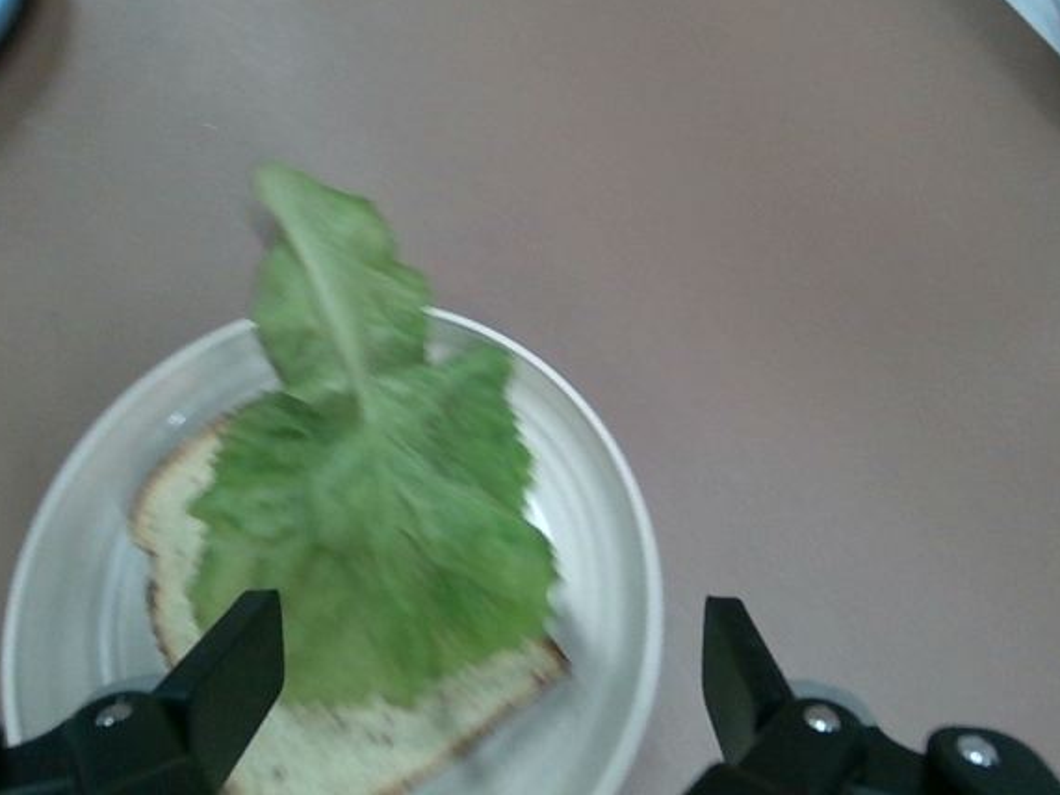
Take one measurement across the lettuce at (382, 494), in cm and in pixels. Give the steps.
True size ≈ 13.7 cm
Opposite edges: (342, 702), (424, 281)
Size in pixels = √((424 - 342)² + (702 - 281)²) = 429 px
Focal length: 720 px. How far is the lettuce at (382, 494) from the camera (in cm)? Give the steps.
Depth = focal length · true size / size in pixels = 720 · 13.7 / 429 = 23.0 cm
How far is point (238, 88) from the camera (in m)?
0.31
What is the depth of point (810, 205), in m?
0.32
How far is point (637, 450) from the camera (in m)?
0.27
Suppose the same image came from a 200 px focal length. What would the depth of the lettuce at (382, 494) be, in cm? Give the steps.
Depth = focal length · true size / size in pixels = 200 · 13.7 / 429 = 6.4 cm
